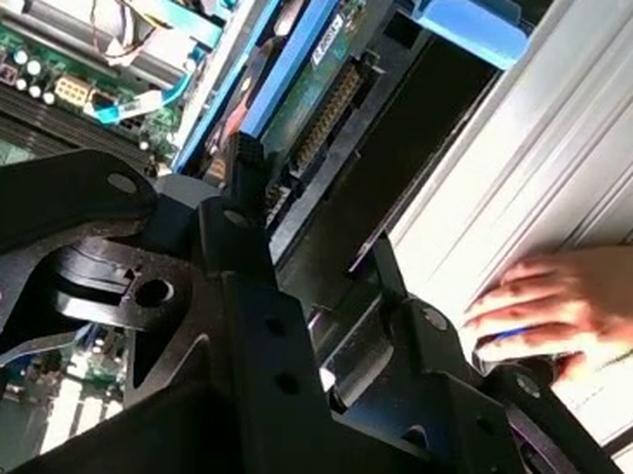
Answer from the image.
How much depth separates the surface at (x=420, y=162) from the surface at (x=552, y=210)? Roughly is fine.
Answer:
37 centimeters
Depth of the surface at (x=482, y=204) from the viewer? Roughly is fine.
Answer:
52 centimeters
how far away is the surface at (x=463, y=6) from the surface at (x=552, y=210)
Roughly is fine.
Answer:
43 centimeters
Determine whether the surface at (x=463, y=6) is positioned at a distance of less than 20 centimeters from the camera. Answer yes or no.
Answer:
Yes
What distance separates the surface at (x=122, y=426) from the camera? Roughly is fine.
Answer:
7 centimeters
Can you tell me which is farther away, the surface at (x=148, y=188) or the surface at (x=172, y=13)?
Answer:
The surface at (x=172, y=13)
